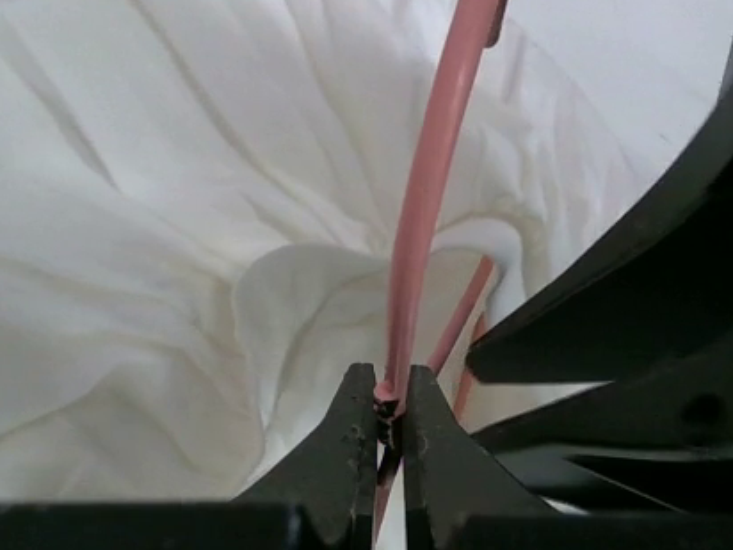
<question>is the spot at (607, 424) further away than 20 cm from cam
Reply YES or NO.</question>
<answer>NO</answer>
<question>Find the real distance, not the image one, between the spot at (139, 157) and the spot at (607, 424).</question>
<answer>17.9 cm</answer>
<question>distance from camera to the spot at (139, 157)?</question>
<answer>24.2 cm</answer>
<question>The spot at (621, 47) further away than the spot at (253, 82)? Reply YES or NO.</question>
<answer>YES</answer>
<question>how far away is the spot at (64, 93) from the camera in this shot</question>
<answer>23.4 cm</answer>
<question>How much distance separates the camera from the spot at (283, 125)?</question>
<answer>27.2 cm</answer>
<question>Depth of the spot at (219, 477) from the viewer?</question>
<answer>22.0 cm</answer>
